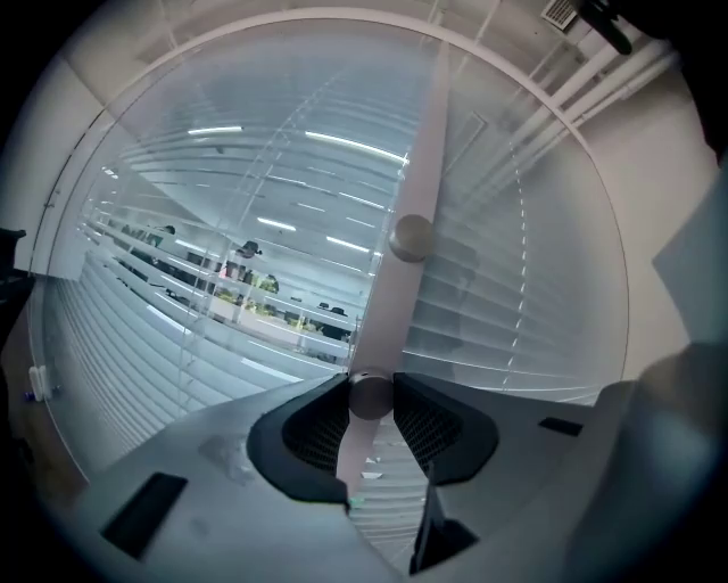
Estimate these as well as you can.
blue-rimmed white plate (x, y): Blue-rimmed white plate not found
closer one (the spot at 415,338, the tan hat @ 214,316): Can't see any tan hat
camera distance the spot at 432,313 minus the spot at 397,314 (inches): 1.1
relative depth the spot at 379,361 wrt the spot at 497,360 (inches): -1.6
